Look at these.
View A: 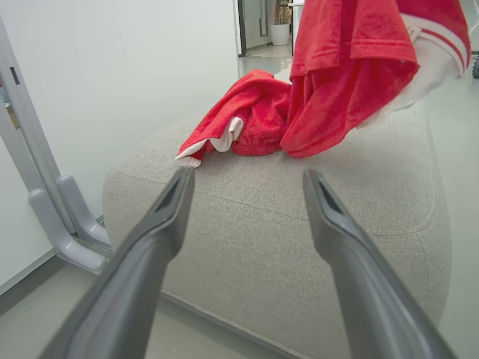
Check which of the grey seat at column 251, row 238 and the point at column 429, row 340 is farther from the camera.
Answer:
I'd go with the grey seat at column 251, row 238.
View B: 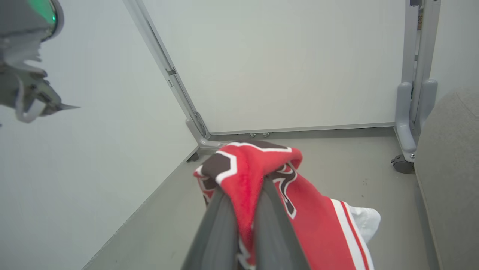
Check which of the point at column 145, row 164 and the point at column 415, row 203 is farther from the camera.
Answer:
The point at column 145, row 164 is deeper.
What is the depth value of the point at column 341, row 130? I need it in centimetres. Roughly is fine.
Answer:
That's 86 cm.
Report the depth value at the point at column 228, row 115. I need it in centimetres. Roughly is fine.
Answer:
The depth is 102 cm.
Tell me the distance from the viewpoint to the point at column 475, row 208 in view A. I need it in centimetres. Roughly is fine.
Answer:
79 cm.
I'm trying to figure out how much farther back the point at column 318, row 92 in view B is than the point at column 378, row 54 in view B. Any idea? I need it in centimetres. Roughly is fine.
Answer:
The point at column 318, row 92 in view B sits 15 cm further back.
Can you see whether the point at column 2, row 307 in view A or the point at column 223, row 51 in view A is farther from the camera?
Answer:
That's the point at column 223, row 51 in view A.
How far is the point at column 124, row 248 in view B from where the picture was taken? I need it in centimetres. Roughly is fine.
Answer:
I'd estimate 75 cm.
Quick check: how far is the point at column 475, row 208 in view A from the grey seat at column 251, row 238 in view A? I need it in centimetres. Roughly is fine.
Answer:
approx 82 cm
